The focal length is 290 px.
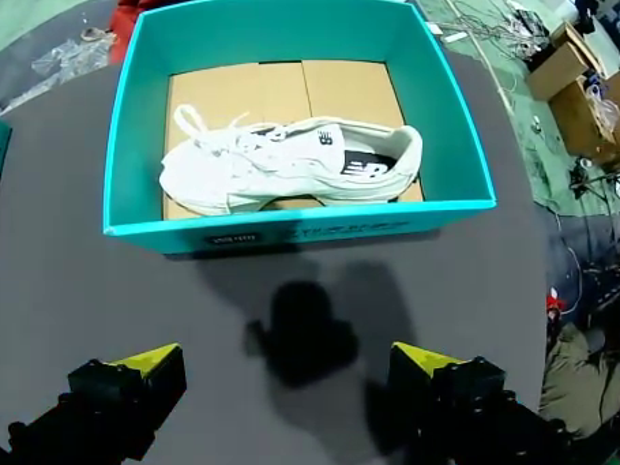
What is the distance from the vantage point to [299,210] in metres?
0.22

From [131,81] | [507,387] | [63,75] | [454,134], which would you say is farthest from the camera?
[63,75]

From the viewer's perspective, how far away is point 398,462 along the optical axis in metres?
0.32

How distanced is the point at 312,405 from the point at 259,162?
29.6 centimetres

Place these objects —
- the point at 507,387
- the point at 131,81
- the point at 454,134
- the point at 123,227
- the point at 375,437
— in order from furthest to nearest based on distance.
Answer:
1. the point at 507,387
2. the point at 375,437
3. the point at 454,134
4. the point at 131,81
5. the point at 123,227

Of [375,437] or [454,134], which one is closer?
[454,134]

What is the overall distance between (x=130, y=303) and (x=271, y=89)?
0.36 meters

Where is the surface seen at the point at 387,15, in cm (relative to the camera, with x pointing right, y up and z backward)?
(11.7, 30.7, -31.5)

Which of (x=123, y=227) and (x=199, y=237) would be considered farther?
(x=199, y=237)

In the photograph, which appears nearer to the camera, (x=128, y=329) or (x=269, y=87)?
(x=128, y=329)

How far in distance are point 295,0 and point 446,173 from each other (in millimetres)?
291

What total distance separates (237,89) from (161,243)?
0.26 metres

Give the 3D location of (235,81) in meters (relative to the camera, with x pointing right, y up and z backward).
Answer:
(-0.107, 0.228, -0.381)

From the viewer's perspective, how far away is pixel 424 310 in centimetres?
36.3

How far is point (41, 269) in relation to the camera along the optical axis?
0.30 m

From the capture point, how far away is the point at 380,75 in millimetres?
415

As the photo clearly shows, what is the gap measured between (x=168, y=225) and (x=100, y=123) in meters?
0.32

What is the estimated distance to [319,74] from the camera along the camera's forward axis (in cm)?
39.9

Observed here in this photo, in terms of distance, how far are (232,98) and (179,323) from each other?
0.32m

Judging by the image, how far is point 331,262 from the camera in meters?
0.36

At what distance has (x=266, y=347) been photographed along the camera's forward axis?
1.082ft

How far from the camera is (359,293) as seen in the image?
356 millimetres

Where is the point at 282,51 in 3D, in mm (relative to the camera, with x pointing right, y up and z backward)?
(-35, 275, -375)
